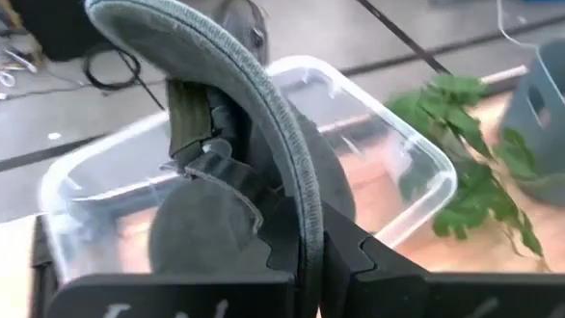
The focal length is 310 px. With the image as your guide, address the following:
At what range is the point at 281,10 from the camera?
2.43 meters

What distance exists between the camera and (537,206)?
14.76 inches

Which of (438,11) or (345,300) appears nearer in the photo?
(345,300)

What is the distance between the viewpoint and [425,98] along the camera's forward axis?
30.9cm

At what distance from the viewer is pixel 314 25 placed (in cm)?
230.1

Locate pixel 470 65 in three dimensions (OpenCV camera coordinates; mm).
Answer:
(1197, -601, 2008)

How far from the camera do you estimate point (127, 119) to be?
1.59 metres

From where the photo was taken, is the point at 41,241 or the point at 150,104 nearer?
the point at 41,241

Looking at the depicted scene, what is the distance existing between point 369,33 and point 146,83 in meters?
1.56

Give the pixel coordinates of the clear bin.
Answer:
(388, 148)

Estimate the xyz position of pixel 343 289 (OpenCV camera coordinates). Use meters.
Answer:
(0.013, 0.027, 0.065)

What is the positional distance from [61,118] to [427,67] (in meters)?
2.15

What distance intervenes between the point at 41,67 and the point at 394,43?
225.9 cm

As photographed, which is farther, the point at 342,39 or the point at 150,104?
the point at 342,39

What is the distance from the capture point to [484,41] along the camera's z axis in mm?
2169

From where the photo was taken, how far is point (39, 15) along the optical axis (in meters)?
1.64

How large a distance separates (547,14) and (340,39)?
161.4cm

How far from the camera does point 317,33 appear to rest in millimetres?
2238
